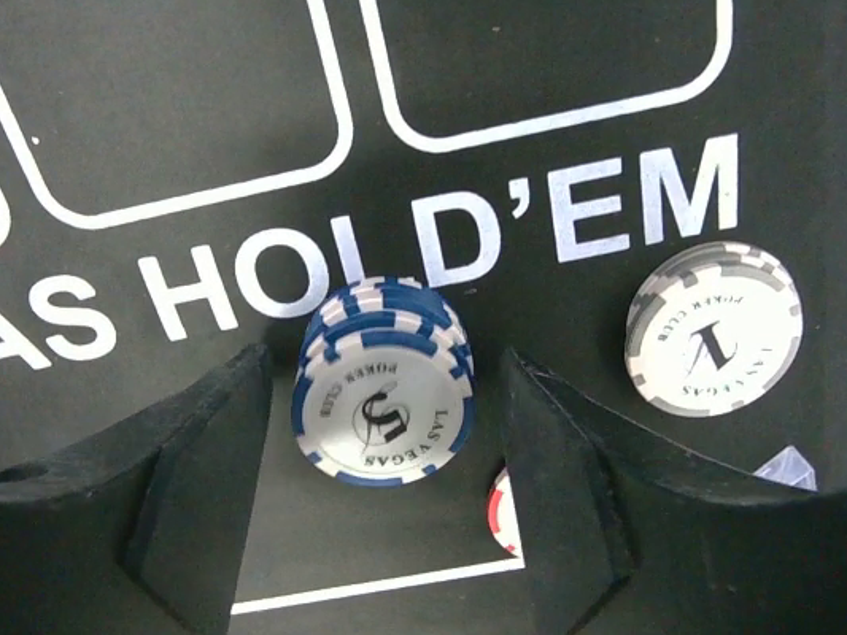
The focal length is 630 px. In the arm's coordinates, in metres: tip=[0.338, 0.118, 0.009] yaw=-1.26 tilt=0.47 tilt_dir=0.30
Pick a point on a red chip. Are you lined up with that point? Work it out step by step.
Red chip: at (501, 513)
Spot straight below the gripper: (384, 362)
Error right in the picture ≈ 0.030 m
Error up in the picture ≈ -0.046 m
Picture right, in the arm's axes = (cos(yaw), sin(yaw)) = (cos(-1.26), sin(-1.26)) = (0.306, -0.952)
Picture up, in the arm's axes = (-sin(yaw), cos(yaw)) = (0.952, 0.306)
Move = error right × picture right + error up × picture up = 0.030 × (0.306, -0.952) + (-0.046) × (0.952, 0.306) = (-0.035, -0.043) m
Goal = tip + move = (0.338, 0.118) + (-0.035, -0.043) = (0.303, 0.075) m
Distance to move = √((-0.035)² + (-0.043)²) = 0.055 m
Lined up (within 0.02 m)? 0.055 ≥ 0.02, so no
